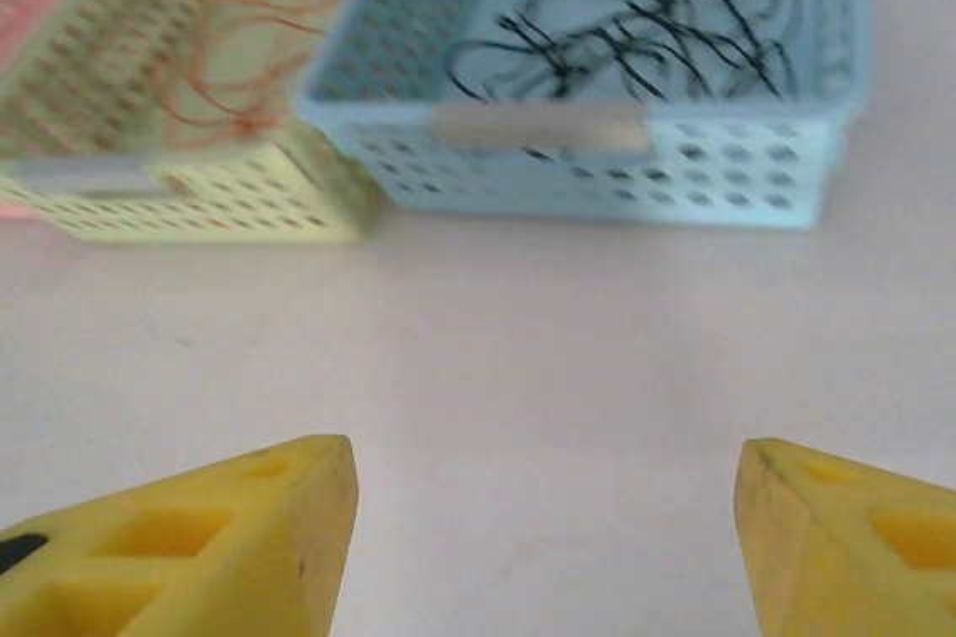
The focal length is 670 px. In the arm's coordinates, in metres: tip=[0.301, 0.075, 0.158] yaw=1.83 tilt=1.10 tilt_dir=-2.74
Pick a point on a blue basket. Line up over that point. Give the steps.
Blue basket: pixel (590, 192)
Spot straight below the gripper: (661, 595)
Offset right in the image ≈ -0.011 m
Offset up in the image ≈ 0.142 m
Image right, in the arm's axes = (cos(yaw), sin(yaw)) = (cos(1.83), sin(1.83)) = (-0.256, 0.967)
Image up, in the arm's axes = (-sin(yaw), cos(yaw)) = (-0.967, -0.256)
Move = offset right * image right + offset up * image up = -0.011 * (-0.256, 0.967) + 0.142 * (-0.967, -0.256) = (-0.134, -0.047) m
Goal = tip + move = (0.301, 0.075) + (-0.134, -0.047) = (0.167, 0.028) m
Length of the move = sqrt((-0.134)^2 + (-0.047)^2) = 0.142 m
Already lined up (within 0.02 m)? 0.142 >= 0.02, so no
